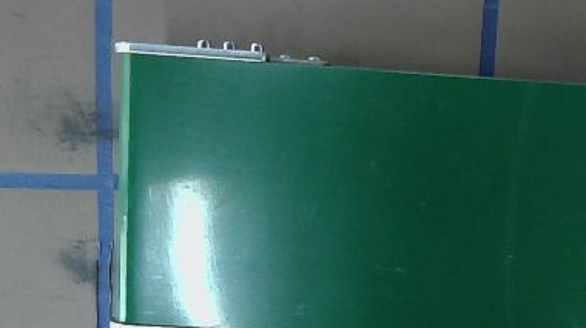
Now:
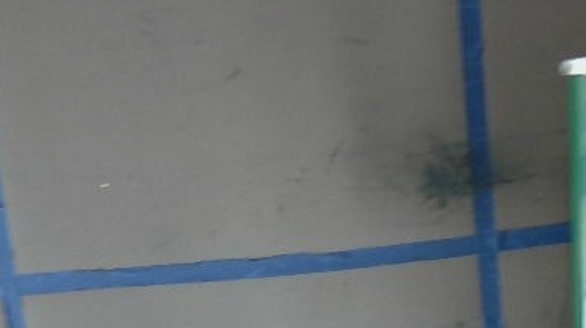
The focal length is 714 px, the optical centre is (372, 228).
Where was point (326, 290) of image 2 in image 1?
out of view
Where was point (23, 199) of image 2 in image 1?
out of view
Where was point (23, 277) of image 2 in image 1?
out of view
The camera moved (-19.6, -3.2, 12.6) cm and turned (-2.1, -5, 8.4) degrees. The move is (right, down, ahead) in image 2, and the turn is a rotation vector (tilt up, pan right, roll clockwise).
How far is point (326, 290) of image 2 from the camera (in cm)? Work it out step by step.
Match in image 1: out of view, so can't triangulate
Depth by eye ≈ 36.6 cm
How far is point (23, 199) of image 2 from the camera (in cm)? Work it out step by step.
Match in image 1: out of view, so can't triangulate
Depth by eye ≈ 36.4 cm
